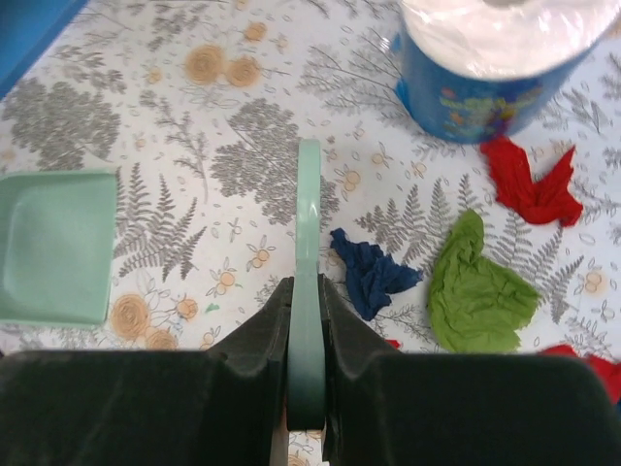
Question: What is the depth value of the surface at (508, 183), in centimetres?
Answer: 26.7

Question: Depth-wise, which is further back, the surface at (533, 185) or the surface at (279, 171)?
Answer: surface at (279, 171)

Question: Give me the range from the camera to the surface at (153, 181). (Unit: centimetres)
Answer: 34.6

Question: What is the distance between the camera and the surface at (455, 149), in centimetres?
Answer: 28.8

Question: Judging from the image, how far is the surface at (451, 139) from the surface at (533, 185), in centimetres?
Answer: 6.5

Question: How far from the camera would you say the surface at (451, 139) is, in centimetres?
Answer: 28.0

